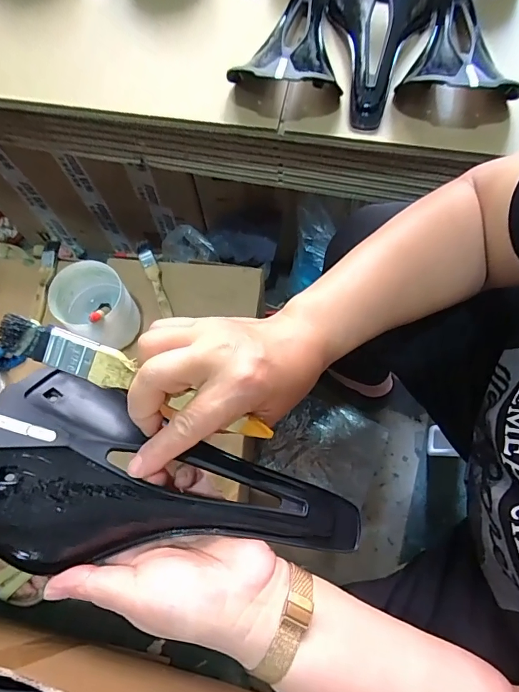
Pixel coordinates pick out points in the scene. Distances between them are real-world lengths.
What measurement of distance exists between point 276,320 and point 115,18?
607mm

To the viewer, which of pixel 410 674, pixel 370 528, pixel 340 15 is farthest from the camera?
pixel 370 528

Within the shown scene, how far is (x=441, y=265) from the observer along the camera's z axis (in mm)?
314

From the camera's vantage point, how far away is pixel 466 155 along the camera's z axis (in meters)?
0.485

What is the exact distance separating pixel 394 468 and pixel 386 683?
1.905ft

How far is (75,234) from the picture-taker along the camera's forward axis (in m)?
0.903

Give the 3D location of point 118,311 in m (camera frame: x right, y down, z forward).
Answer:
(-0.178, -0.042, 0.534)

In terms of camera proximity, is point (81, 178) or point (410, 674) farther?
point (81, 178)

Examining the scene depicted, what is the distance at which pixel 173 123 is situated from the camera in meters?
0.523

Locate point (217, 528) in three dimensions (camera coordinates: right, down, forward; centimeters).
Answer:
(-2.7, 11.7, 25.7)

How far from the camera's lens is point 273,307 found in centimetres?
89.6

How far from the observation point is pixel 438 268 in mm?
314

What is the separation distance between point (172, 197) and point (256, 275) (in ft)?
0.843

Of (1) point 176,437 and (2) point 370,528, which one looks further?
(2) point 370,528

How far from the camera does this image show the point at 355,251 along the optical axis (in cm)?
33.1

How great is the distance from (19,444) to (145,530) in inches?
3.53

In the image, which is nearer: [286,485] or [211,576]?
[211,576]

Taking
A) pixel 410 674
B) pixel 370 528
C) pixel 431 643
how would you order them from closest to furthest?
1. pixel 410 674
2. pixel 431 643
3. pixel 370 528

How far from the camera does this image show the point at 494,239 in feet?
1.025

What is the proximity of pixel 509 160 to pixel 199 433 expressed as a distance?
298mm

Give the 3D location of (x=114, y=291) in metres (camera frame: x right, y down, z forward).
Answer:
(-0.211, -0.077, 0.616)

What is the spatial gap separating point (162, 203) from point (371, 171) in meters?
0.414

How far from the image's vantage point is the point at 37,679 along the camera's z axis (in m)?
0.399
